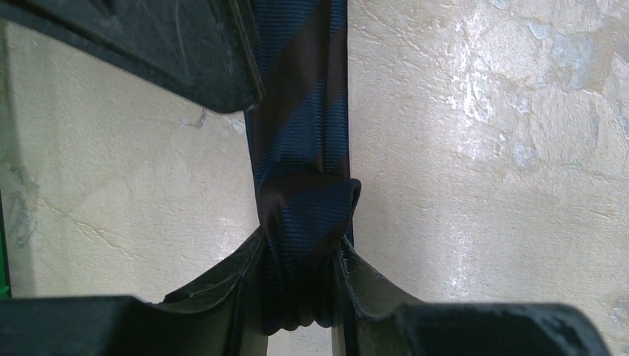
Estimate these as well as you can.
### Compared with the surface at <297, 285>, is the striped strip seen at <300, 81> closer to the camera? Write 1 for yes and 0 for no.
0

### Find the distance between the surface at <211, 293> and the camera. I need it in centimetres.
7 centimetres.

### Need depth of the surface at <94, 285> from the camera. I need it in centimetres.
17 centimetres from the camera.

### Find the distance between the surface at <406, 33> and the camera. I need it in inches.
The camera is 6 inches from the surface at <406, 33>.

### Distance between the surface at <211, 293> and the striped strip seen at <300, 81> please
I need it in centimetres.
It comes to 10 centimetres.

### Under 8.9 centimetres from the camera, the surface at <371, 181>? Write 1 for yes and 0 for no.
0

